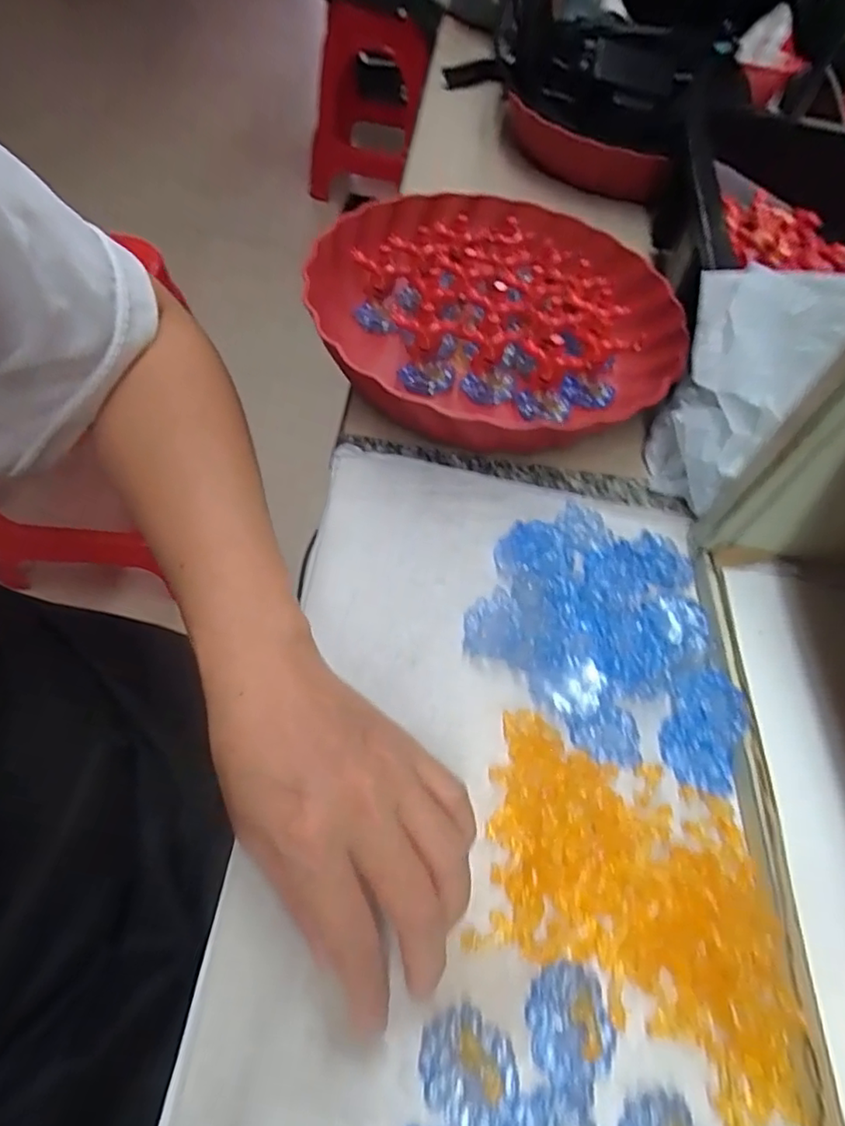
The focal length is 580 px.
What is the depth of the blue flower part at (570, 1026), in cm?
21.2
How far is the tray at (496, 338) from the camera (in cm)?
40.4
